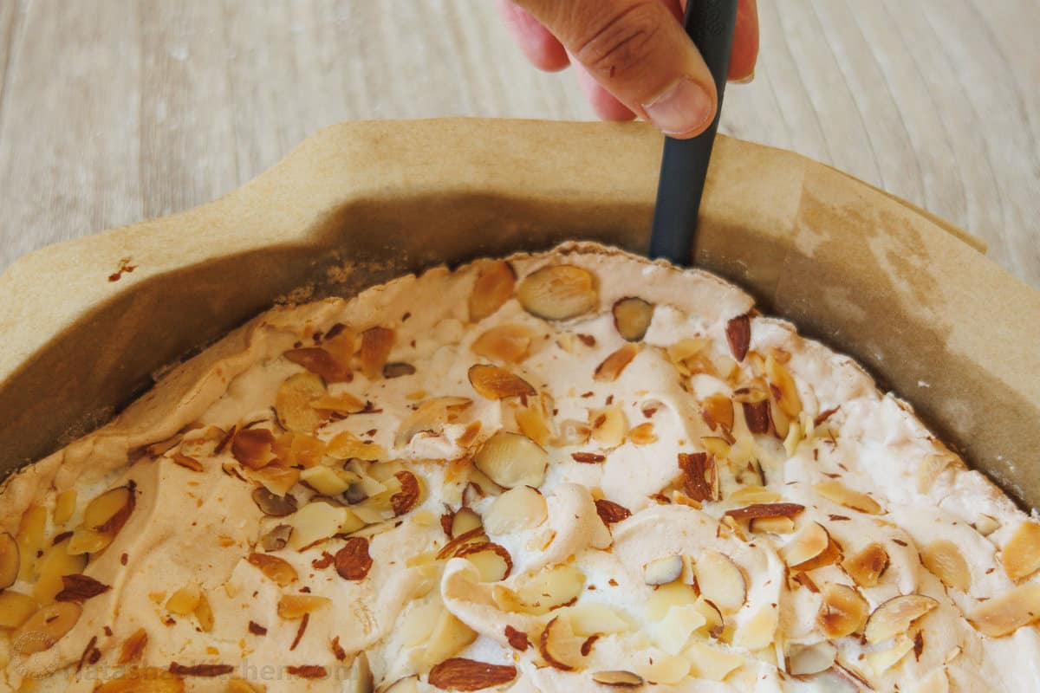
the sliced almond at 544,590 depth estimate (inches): 12
